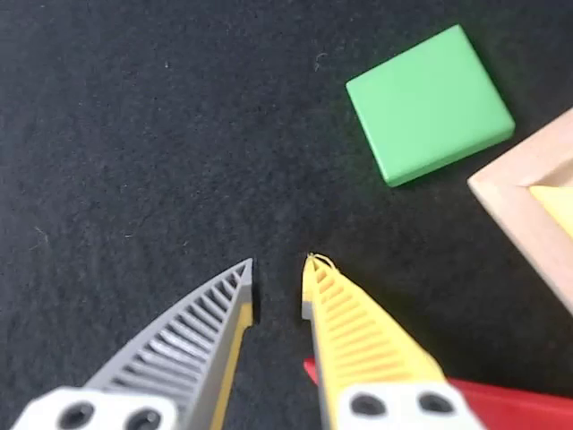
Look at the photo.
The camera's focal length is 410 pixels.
From this vantage point, how far off is the green square near x=430, y=103? Give it in cm. Leave out the unit.

11.6

Depth reading at the surface at x=110, y=47? Give it in cm. Leave out the unit.

20.2

what is distance of the surface at x=80, y=231 to the camera
Give it in cm. Leave out the unit.

18.5

For the surface at x=195, y=162 and the surface at x=277, y=214, which is farther from the camera?

surface at x=195, y=162

In this picture, how far from the camera is the surface at x=149, y=344? Give it in cm. Leave out the unit.

9.1

I'm trying to figure out if the surface at x=137, y=195 or the surface at x=272, y=212 is closer to the camera. Which?

surface at x=272, y=212

